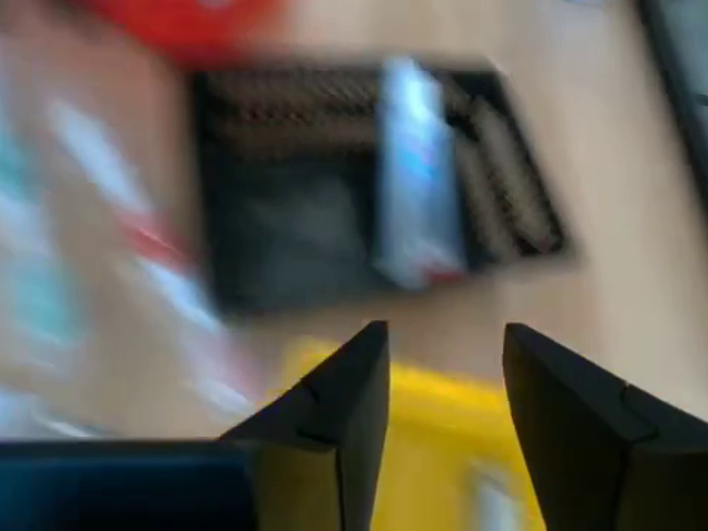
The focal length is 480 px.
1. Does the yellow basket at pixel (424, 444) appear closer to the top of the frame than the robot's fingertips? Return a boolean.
False
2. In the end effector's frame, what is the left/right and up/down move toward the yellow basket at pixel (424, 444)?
3 millimetres to the left and 89 millimetres down
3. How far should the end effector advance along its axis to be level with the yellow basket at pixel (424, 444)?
68 millimetres
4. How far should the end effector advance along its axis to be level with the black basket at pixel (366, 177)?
160 millimetres
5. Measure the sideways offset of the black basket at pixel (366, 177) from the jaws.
32 millimetres to the left
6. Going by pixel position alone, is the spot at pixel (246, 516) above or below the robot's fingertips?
Below
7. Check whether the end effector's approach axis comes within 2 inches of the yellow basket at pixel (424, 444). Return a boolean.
False
